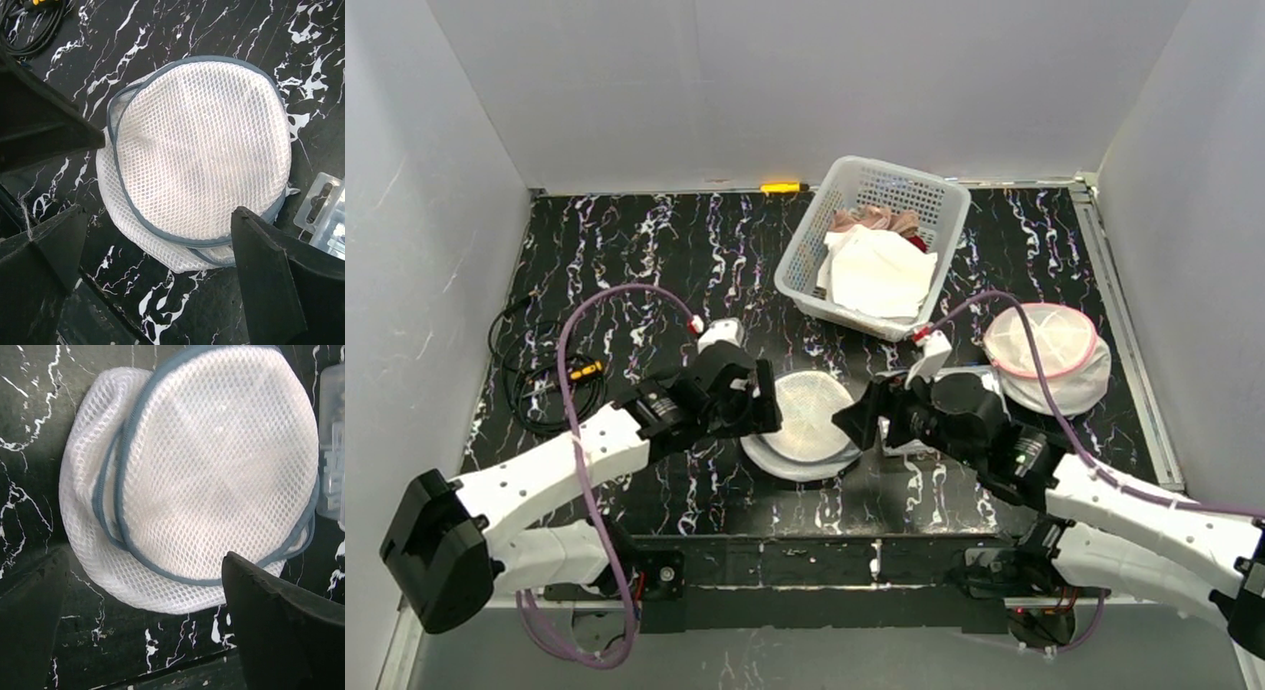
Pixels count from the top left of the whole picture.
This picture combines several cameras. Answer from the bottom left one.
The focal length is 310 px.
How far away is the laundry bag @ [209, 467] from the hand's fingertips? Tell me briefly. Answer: The laundry bag @ [209, 467] sits 8.8cm from the gripper's fingertips.
